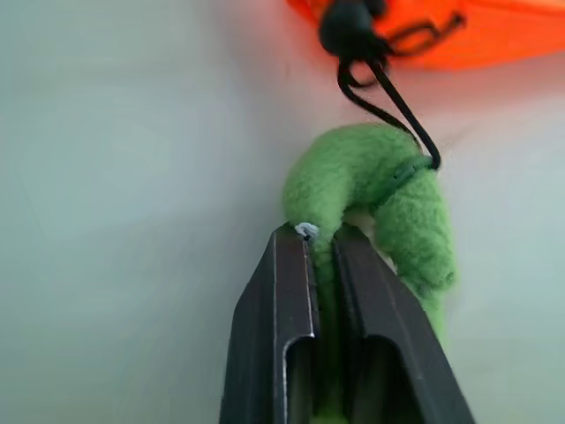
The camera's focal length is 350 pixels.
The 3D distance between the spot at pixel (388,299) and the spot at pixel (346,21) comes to 2.8 inches.
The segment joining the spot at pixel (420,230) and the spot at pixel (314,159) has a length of 1.3 inches.
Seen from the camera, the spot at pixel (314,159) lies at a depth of 3.6 inches.
